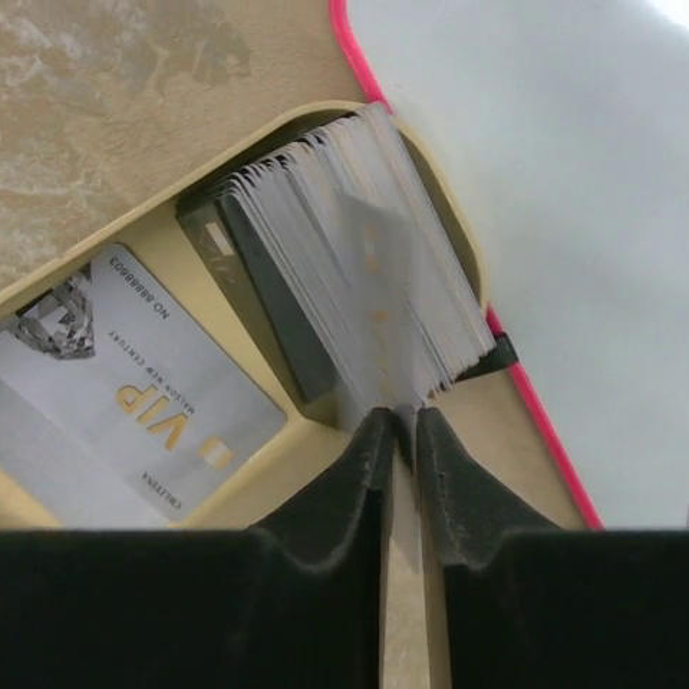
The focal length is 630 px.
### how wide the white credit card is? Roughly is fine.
3 in

